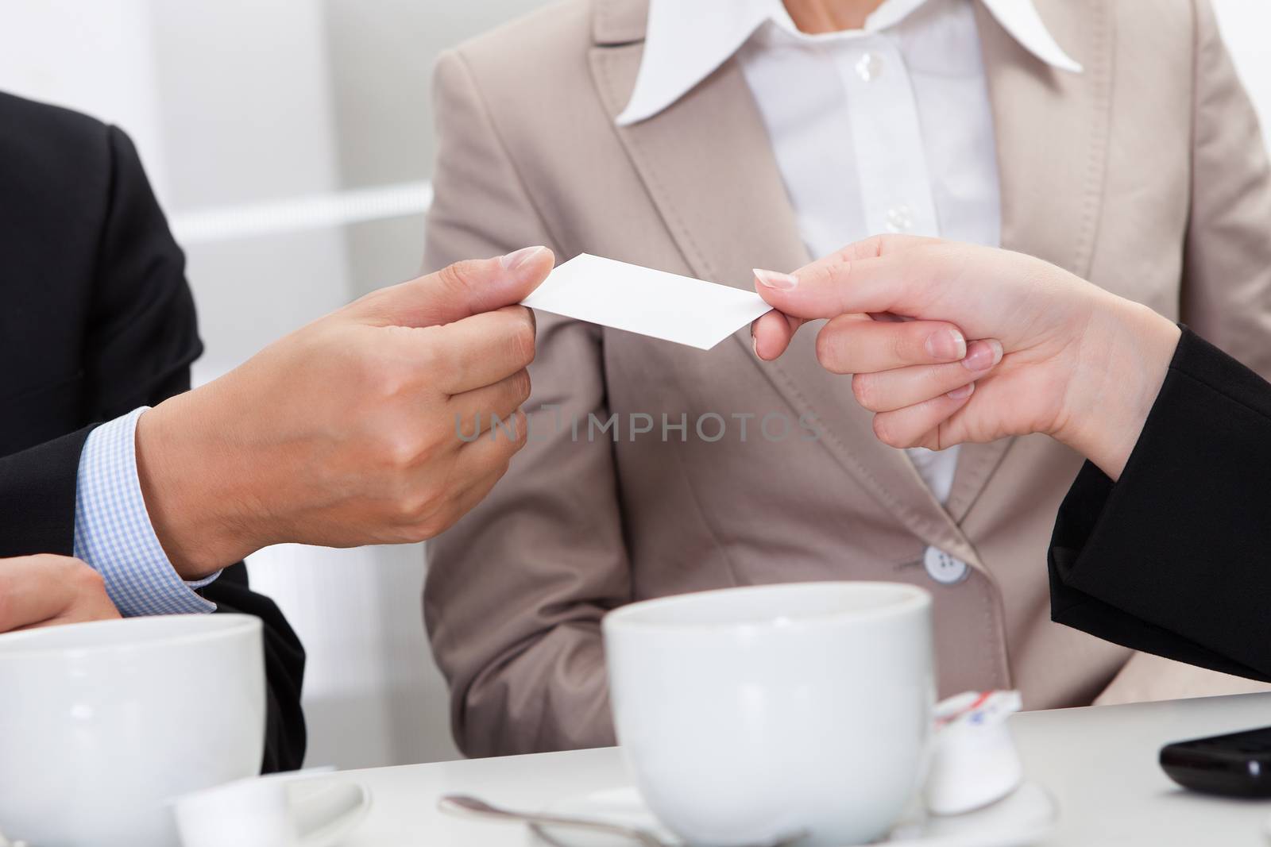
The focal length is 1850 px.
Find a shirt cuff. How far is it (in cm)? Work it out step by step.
Pixel: (126, 529)
Endpoints: (90, 432), (156, 612)
Span in the image = √((156 - 90)² + (612 - 432)²) = 192 px
Physical span ≈ 6.8 cm
Distance from the camera = focal length · physical span / span in the image = 1850 · 6.8 / 192 = 65.5 cm
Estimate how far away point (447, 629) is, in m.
0.845
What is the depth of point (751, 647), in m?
0.435
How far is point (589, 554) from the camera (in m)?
0.834
